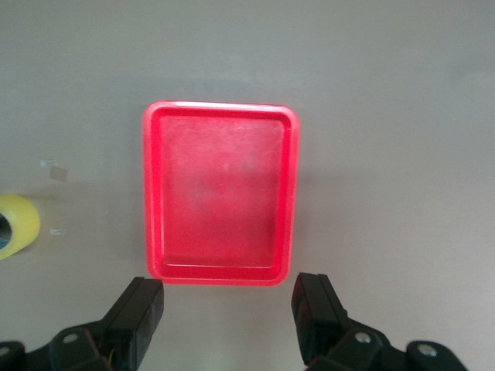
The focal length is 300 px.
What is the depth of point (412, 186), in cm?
56.5
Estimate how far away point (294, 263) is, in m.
0.591
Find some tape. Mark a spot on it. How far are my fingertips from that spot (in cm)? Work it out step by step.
Where the fingertips would meet: pixel (229, 295), depth ≈ 16.4 cm
Tape: pixel (15, 223), depth ≈ 51.8 cm
Ahead = object depth − fingertip depth = 51.8 − 16.4 = 35.4 cm
Right of the fingertips ≈ -39.7 cm
Down from the fingertips ≈ 0.5 cm
Straight-line distance = √(ahead² + right² + down²) = √(35.4² + (-39.7)² + 0.5²) = 53.2 cm
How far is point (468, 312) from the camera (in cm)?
62.3
